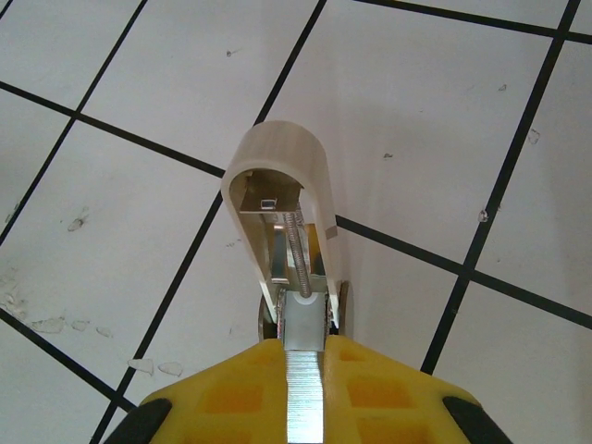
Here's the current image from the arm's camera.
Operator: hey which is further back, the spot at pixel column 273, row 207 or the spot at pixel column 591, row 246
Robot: the spot at pixel column 591, row 246
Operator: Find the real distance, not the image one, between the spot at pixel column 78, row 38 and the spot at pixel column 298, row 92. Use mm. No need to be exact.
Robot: 140 mm
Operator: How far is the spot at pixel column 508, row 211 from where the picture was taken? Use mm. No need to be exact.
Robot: 128 mm
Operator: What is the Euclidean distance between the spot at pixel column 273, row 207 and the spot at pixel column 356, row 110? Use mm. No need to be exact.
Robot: 88 mm
